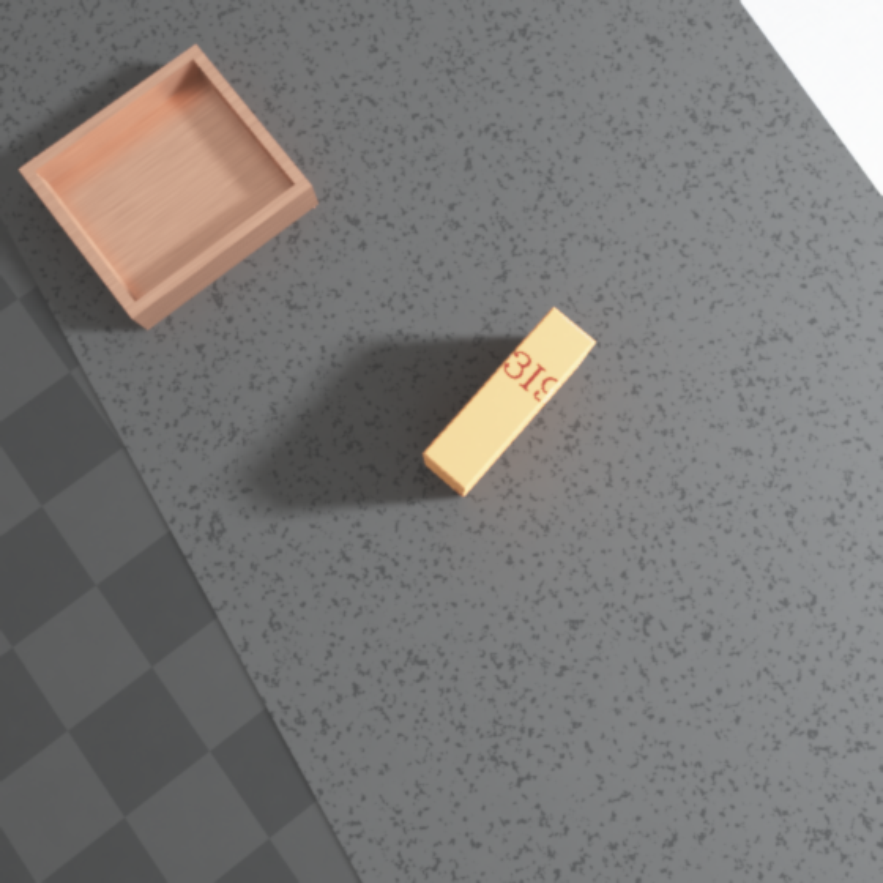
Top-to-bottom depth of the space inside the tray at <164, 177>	12 millimetres
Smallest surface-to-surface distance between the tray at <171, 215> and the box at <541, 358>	123 millimetres
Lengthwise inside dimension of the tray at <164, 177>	90 millimetres
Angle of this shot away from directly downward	8°
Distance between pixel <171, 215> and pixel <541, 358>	190 millimetres
